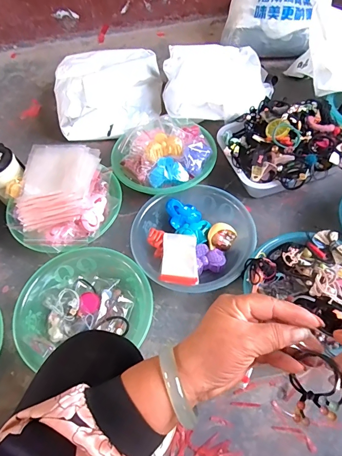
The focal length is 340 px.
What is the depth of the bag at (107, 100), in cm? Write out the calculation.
Edges: (54, 94), (161, 94)
True size ≈ 29.6 cm
Size in pixels = 161 - 54 = 107 px
Distance from the camera = focal length * true size / size in pixels = 340 * 29.6 / 107 = 94.1 cm
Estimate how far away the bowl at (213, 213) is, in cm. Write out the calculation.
Edges: (129, 238), (257, 238)
True size ≈ 25.9 cm
Size in pixels = 257 - 129 = 128 px
Distance from the camera = focal length * true size / size in pixels = 340 * 25.9 / 128 = 68.8 cm
